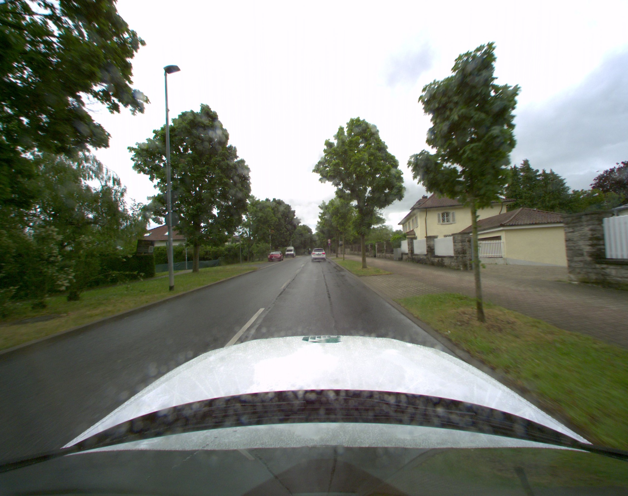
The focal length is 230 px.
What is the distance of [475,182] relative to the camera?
13.9 ft

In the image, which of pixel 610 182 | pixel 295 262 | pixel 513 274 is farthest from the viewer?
pixel 610 182

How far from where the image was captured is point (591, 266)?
20.8 ft

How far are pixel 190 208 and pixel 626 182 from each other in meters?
70.6

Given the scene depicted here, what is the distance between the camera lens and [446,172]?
4590 millimetres

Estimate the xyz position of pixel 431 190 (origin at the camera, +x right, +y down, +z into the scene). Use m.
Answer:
(2.34, -1.14, 4.88)

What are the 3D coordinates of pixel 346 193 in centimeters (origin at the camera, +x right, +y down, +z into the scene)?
(192, -360, 1603)

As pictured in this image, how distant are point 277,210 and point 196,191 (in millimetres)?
28552

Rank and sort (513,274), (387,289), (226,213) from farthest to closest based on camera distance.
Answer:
1. (226,213)
2. (513,274)
3. (387,289)

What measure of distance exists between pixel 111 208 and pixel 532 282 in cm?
2040

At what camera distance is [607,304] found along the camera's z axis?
15.0 feet

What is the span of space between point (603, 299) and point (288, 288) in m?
8.07

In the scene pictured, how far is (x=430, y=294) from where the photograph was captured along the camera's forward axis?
633 centimetres

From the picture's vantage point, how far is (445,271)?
11.1 metres

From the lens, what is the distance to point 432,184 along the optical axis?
4592 mm

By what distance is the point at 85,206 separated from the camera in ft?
40.6

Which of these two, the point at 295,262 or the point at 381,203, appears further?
the point at 295,262

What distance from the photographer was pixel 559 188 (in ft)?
139

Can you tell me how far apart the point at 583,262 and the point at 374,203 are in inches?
360

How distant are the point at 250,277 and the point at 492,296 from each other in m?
10.7

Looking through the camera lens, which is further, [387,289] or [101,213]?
[101,213]

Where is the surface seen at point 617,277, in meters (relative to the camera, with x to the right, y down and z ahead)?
(7.41, 0.75, 5.81)

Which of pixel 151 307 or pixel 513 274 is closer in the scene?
pixel 151 307
